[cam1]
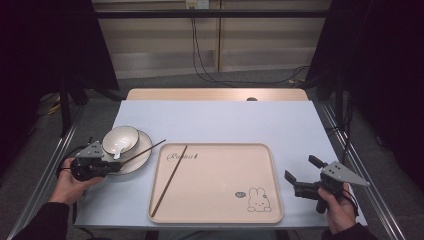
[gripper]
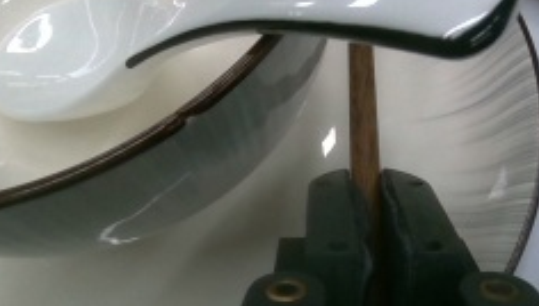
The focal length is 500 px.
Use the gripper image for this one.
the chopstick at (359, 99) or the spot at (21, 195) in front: The spot at (21, 195)
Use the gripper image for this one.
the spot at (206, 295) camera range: 126 mm
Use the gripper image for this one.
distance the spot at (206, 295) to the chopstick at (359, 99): 62 mm
